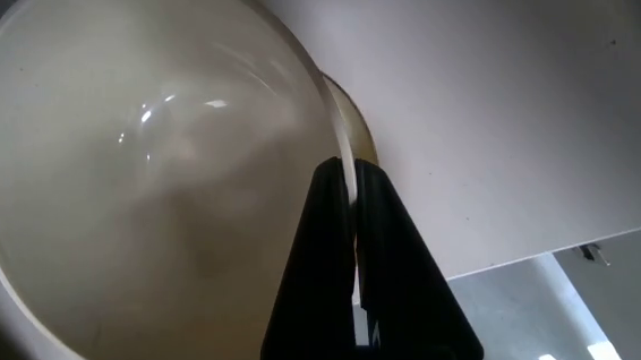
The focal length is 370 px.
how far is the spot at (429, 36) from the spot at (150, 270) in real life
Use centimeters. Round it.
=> Around 17 cm
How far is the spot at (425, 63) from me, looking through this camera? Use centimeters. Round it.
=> Around 17 cm
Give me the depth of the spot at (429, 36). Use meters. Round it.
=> Around 0.18 m
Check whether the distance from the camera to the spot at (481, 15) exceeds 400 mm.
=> No
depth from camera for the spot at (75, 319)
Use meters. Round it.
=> Around 0.15 m
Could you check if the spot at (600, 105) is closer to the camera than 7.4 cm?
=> No
